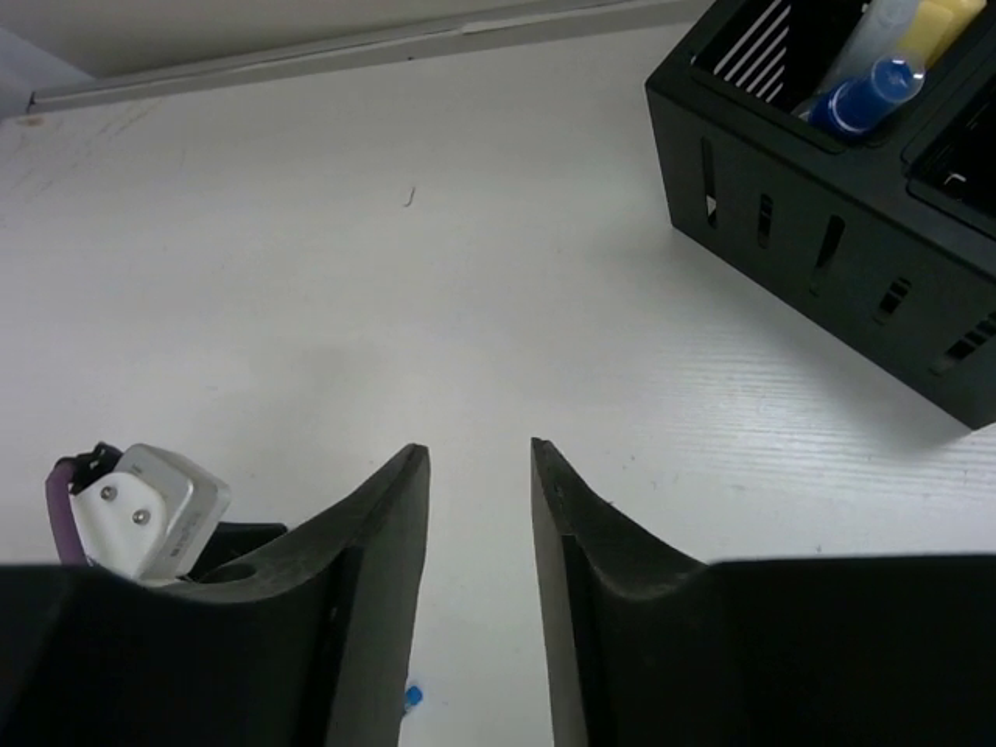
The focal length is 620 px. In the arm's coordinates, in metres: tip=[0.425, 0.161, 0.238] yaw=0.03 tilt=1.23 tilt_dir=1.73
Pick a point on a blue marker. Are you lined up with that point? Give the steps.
Blue marker: pixel (856, 105)
Spot straight below the gripper: (624, 531)
Offset right in the image ≈ 0.115 m
Offset up in the image ≈ 0.128 m
Image right, in the arm's axes = (cos(yaw), sin(yaw)) = (cos(0.03), sin(0.03)) = (1.000, 0.030)
Image up, in the arm's axes = (-sin(yaw), cos(yaw)) = (-0.030, 1.000)
Move = offset right × image right + offset up × image up = 0.115 × (1.000, 0.030) + 0.128 × (-0.030, 1.000) = (0.111, 0.131) m
Target = tip + move = (0.425, 0.161) + (0.111, 0.131) = (0.536, 0.292) m
Length of the move = √(0.111² + 0.131²) = 0.172 m
Lined up (within 0.02 m)? 0.172 ≥ 0.02, so no
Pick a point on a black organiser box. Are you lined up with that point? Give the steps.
Black organiser box: pixel (869, 234)
Spot straight below the gripper: (624, 531)
Offset right in the image ≈ 0.116 m
Offset up in the image ≈ 0.089 m
Image right, in the arm's axes = (cos(yaw), sin(yaw)) = (cos(0.03), sin(0.03)) = (1.000, 0.030)
Image up, in the arm's axes = (-sin(yaw), cos(yaw)) = (-0.030, 1.000)
Move = offset right × image right + offset up × image up = 0.116 × (1.000, 0.030) + 0.089 × (-0.030, 1.000) = (0.113, 0.092) m
Target = tip + move = (0.425, 0.161) + (0.113, 0.092) = (0.538, 0.253) m
Length of the move = √(0.113² + 0.092²) = 0.146 m
Lined up (within 0.02 m)? 0.146 ≥ 0.02, so no
